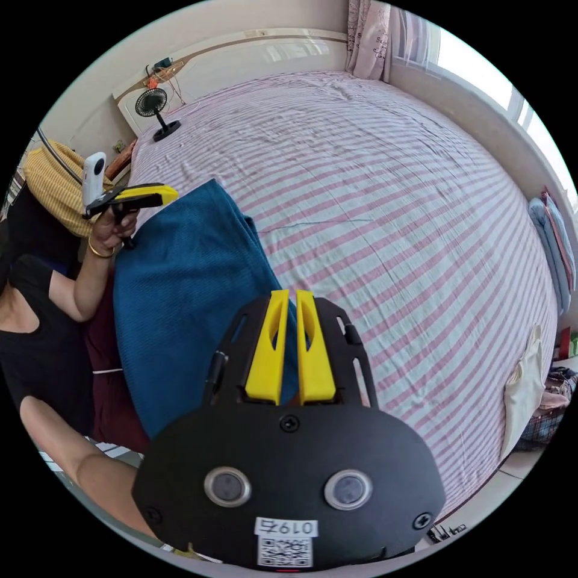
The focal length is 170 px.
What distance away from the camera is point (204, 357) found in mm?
239

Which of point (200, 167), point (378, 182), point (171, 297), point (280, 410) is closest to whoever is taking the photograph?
point (280, 410)

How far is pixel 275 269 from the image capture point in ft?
0.900

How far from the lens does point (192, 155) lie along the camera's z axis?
1.389 feet

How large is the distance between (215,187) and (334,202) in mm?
273

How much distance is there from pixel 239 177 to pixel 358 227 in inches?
12.20

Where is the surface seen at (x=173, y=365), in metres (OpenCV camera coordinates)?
(-0.204, 0.121, 0.234)

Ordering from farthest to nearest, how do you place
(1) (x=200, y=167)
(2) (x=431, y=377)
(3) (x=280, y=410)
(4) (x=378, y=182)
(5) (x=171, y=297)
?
(1) (x=200, y=167) > (4) (x=378, y=182) > (5) (x=171, y=297) > (2) (x=431, y=377) > (3) (x=280, y=410)

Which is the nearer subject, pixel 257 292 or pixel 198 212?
pixel 257 292

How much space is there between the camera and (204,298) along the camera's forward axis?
26.0cm

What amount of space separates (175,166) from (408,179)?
74.0 centimetres

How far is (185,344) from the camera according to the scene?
24.4cm

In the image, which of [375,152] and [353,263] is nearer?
[353,263]

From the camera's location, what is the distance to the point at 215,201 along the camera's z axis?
0.316 metres

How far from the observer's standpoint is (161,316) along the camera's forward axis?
25.9 centimetres

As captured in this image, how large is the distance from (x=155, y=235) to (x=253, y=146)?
0.382 m

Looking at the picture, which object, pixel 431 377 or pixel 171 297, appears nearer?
pixel 431 377

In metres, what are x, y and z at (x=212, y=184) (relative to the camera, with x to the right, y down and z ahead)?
(-0.192, -0.266, 0.334)

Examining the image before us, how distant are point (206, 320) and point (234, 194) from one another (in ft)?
0.915

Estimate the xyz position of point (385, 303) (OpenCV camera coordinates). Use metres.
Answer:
(0.150, 0.015, 0.248)

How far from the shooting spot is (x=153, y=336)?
9.72 inches

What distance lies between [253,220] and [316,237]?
124 mm

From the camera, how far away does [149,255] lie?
29.5cm
